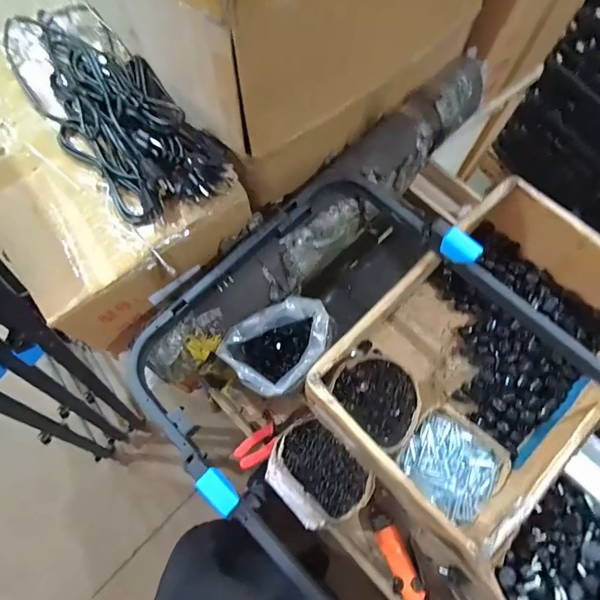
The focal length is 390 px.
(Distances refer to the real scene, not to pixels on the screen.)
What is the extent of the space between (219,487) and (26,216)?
48.1 centimetres

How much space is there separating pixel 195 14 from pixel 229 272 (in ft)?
1.04

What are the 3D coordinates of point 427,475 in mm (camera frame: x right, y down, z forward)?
(208, 286, 617)

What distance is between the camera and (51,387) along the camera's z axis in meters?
0.80

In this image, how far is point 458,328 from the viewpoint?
0.78 m

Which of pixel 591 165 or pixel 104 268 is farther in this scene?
pixel 591 165

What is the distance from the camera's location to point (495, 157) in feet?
5.18

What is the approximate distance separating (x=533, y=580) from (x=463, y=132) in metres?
1.13

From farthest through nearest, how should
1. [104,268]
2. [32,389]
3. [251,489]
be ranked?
[251,489] > [32,389] > [104,268]

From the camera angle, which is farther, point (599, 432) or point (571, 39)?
point (571, 39)

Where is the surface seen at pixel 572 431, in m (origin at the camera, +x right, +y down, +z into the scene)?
(0.399, 0.193, 0.560)

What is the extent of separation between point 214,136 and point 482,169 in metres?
1.37

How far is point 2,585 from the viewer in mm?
1373

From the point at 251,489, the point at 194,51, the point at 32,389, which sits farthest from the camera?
the point at 251,489

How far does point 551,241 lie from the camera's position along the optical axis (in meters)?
0.72

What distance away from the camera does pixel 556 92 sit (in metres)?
1.38

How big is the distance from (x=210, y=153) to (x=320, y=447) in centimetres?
52.3

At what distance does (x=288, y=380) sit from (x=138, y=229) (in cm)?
32.7

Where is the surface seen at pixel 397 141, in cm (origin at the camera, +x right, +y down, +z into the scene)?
(17.9, -28.9, 72.4)

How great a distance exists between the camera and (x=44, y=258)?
0.55 m

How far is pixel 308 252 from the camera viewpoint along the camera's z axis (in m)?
0.66

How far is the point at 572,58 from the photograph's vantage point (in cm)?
126.5

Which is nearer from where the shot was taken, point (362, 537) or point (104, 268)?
point (104, 268)
